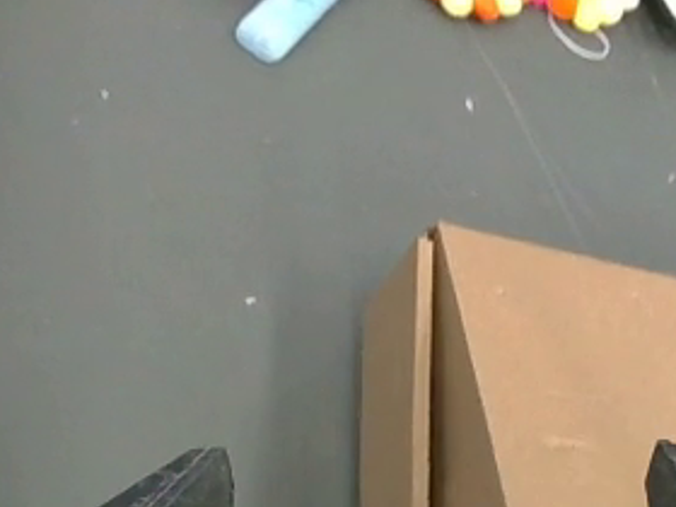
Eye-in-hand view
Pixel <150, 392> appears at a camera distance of 13.4 inches.
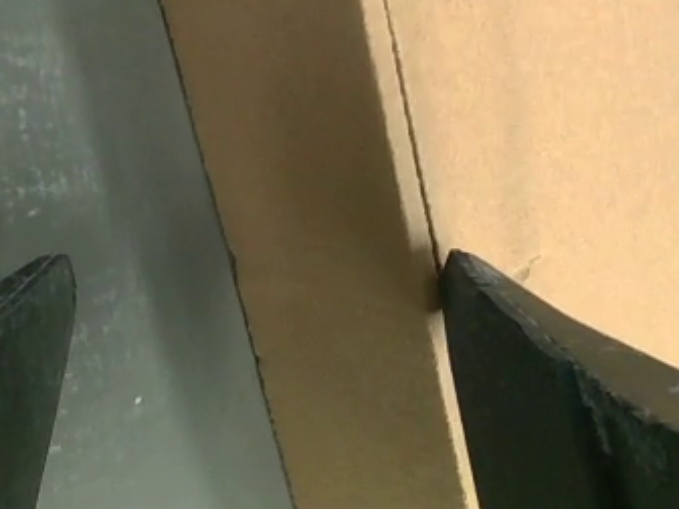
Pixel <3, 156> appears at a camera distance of 5.9 inches.
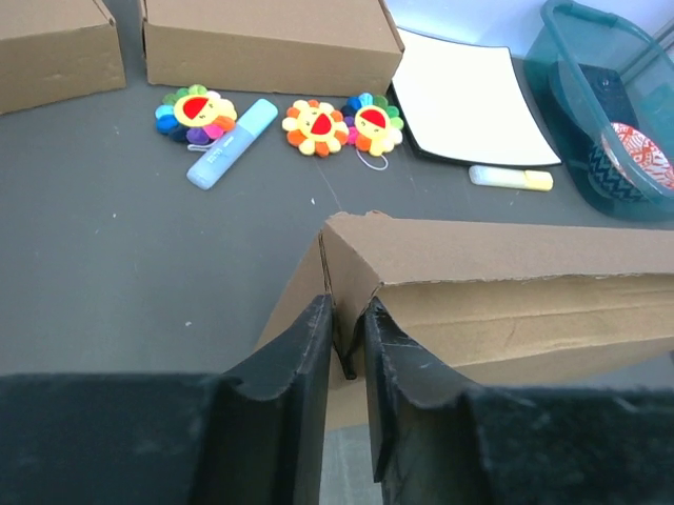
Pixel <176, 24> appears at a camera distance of 13.9 inches.
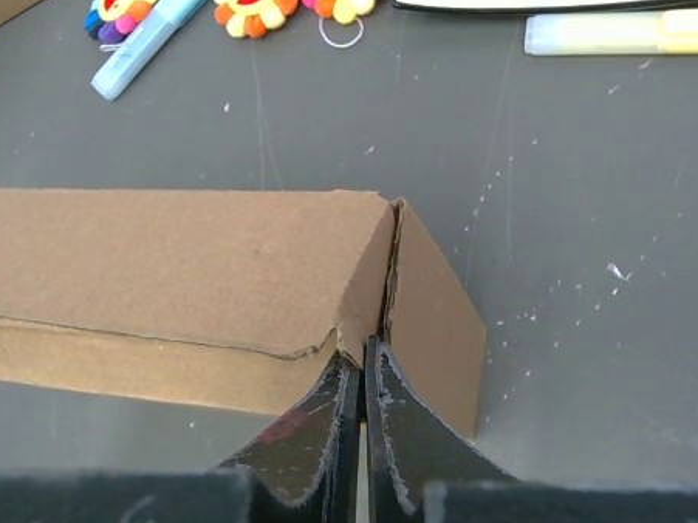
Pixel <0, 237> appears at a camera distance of 7.7 inches.
